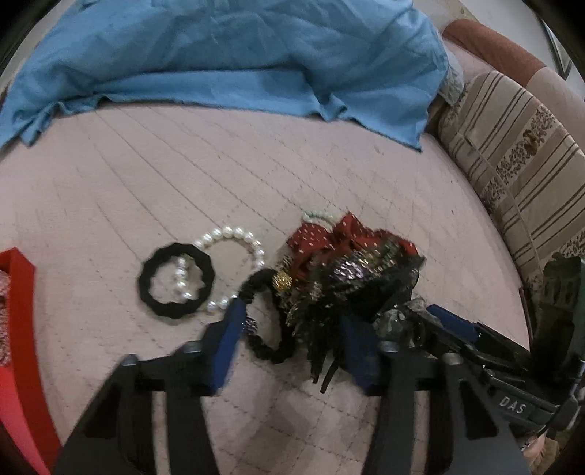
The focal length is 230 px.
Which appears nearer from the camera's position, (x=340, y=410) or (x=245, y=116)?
(x=340, y=410)

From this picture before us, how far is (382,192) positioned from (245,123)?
0.655 feet

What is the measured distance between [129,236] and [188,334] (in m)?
0.092

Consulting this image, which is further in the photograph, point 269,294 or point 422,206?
point 422,206

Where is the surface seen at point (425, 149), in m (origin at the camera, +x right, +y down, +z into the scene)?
(0.310, -0.219, 0.415)

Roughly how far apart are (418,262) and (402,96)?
436 millimetres

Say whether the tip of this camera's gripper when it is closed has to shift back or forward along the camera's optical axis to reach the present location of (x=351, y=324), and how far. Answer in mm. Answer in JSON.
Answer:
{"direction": "back", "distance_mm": 38}

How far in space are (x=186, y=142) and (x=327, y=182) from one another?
0.166 m

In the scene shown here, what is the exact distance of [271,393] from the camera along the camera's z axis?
12.5cm

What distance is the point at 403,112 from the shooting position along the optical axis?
0.373 metres

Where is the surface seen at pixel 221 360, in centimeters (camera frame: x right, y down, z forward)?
(-2.7, 4.5, 7.6)

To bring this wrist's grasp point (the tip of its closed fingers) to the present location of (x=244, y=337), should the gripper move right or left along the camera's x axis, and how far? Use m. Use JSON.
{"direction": "left", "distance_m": 0.031}

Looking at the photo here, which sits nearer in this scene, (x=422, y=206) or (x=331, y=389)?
(x=331, y=389)

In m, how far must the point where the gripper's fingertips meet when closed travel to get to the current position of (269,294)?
0.034

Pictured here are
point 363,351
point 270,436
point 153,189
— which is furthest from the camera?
point 153,189

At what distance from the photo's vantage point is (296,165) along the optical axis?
0.790ft

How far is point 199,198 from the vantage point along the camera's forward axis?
18.3 cm

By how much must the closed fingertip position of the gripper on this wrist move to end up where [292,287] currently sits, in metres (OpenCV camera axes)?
(0.001, -0.007, 0.016)

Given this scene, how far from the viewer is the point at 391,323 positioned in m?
0.123

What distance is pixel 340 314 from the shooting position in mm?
104

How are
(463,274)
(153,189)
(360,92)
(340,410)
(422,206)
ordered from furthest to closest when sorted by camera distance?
1. (360,92)
2. (422,206)
3. (463,274)
4. (153,189)
5. (340,410)

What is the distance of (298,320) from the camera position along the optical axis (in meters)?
0.118

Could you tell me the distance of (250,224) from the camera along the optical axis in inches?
7.32

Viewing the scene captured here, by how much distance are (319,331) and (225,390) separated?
0.074m

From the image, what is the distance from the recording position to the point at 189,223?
0.169 meters

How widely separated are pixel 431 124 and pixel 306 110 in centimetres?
46.2

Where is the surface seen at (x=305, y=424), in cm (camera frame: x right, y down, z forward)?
(1.0, 12.3, 11.7)
